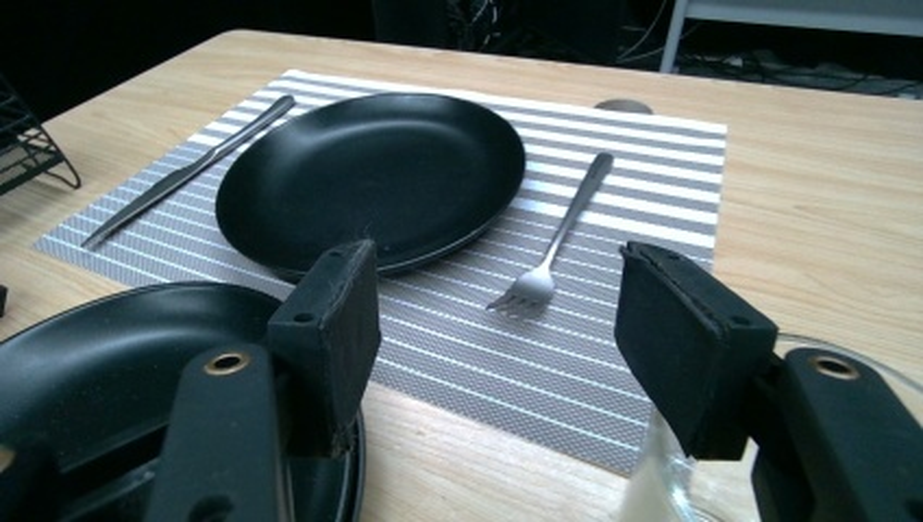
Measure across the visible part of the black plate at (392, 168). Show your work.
True size ≈ 20.5 cm
Opposite edges: (219, 191), (522, 177)
Size in pixels = √((522 - 219)² + (191 - 177)²) = 303 px
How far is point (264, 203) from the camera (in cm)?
33.1
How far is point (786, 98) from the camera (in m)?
0.394
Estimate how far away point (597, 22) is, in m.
1.529
